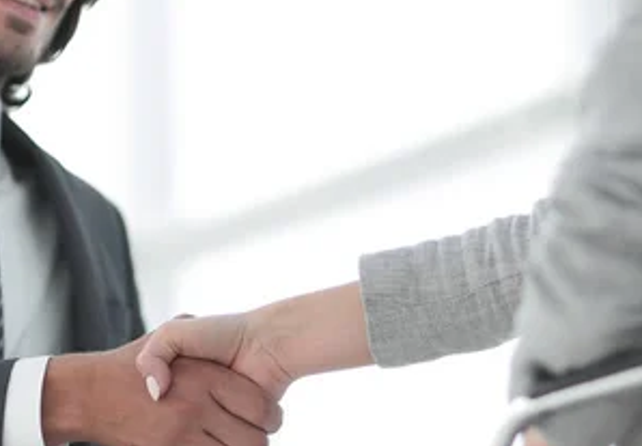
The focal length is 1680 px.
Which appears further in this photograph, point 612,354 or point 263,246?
point 263,246

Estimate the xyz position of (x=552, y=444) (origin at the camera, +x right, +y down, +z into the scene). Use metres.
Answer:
(0.17, 0.17, 1.28)

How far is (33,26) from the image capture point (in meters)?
2.71

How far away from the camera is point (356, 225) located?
4970 mm

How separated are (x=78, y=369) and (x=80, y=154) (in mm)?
3967

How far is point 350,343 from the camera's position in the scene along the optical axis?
197cm

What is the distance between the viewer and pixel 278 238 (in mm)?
5341

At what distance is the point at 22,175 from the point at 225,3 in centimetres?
342

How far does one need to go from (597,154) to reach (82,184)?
5.48 ft

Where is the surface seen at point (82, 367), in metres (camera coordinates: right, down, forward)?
(-0.29, 0.18, 2.07)

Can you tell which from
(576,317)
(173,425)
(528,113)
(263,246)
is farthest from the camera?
(263,246)

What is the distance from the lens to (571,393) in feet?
3.79

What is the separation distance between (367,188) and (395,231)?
0.65 feet

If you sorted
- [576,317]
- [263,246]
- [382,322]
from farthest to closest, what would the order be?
[263,246]
[382,322]
[576,317]

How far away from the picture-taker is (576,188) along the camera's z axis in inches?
46.8

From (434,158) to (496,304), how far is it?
9.51 ft

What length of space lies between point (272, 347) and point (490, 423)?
2334 millimetres

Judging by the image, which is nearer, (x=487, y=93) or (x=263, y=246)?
(x=487, y=93)

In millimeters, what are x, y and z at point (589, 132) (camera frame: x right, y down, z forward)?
(189, -64, 1200)

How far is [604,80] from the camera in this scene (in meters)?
1.20

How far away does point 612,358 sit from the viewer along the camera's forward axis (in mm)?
1154

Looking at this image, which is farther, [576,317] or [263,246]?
[263,246]

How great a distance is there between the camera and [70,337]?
248 centimetres
